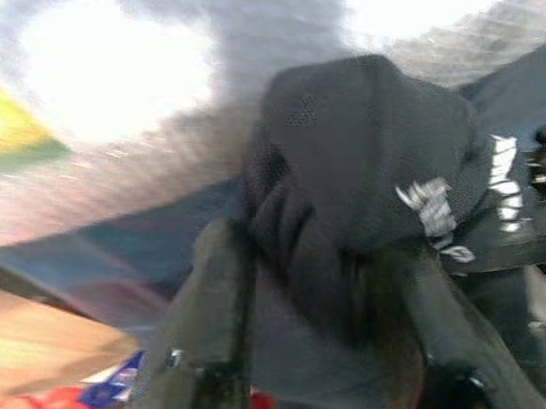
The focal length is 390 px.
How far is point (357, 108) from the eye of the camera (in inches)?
3.04

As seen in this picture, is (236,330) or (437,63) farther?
(437,63)

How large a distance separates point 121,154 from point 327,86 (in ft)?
0.40

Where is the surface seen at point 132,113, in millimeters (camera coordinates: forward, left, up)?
(149, 55, 35)

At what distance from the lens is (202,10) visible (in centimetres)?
12.3

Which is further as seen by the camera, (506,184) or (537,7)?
(537,7)

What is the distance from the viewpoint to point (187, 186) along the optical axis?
218 millimetres

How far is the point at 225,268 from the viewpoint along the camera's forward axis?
7.2 cm

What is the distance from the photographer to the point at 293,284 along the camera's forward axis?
91mm

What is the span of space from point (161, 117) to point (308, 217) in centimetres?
10.0

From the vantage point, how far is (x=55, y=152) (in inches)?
6.23

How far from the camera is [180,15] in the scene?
0.12m

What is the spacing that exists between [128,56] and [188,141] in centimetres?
5.9

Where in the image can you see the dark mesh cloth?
(365, 163)

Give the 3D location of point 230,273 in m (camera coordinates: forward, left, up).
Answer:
(0.071, 0.008, -0.013)

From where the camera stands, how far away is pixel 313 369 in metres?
0.10

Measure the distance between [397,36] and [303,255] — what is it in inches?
4.81

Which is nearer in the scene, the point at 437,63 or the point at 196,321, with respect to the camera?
the point at 196,321
